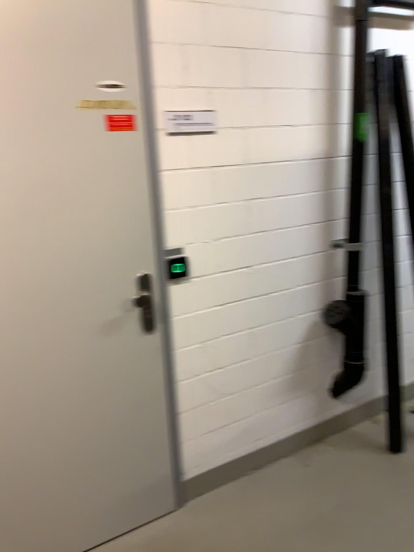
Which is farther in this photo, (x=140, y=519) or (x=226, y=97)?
(x=140, y=519)

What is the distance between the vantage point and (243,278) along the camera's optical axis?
2027mm

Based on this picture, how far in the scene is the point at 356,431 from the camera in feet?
8.34

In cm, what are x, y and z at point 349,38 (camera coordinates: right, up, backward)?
(63, 102, -203)

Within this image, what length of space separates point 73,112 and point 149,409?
3.86ft

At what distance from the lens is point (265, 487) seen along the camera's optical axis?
7.14ft

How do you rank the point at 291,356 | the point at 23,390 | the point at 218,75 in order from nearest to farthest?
1. the point at 23,390
2. the point at 218,75
3. the point at 291,356

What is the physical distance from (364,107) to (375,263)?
28.4 inches

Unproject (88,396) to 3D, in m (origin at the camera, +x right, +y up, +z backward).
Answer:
(-0.45, -0.48, -1.75)

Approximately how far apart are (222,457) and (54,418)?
33.8 inches

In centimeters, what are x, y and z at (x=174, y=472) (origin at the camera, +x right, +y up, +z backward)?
(-14, -89, -203)

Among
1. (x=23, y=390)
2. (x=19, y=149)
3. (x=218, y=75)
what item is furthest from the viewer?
(x=218, y=75)

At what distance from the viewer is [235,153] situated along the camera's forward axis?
1.88 m

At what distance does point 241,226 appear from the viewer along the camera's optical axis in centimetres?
197

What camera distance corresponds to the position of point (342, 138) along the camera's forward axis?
214 cm

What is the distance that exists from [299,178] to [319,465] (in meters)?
1.41

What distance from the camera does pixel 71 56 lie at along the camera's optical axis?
150 cm

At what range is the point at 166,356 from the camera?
1.89 meters

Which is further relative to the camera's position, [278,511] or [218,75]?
[278,511]

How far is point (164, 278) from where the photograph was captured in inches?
71.9

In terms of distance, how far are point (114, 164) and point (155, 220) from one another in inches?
10.1

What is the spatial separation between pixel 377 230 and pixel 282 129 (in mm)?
680

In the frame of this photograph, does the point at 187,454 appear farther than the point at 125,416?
Yes
